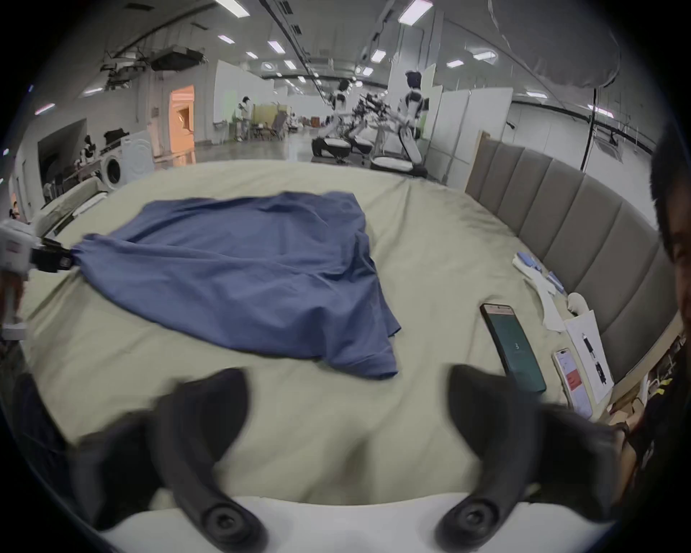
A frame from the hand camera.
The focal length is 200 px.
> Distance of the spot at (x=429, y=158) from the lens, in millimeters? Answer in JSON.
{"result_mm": 3387}
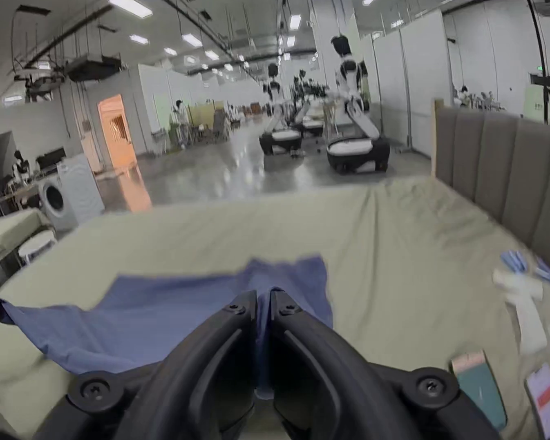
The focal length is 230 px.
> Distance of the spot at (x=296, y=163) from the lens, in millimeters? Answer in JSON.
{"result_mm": 3299}
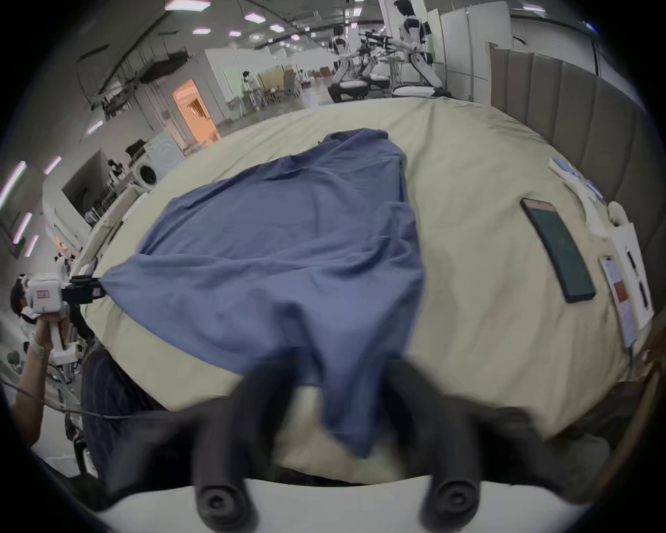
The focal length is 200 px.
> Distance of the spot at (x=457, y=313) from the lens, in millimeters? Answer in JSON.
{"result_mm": 143}
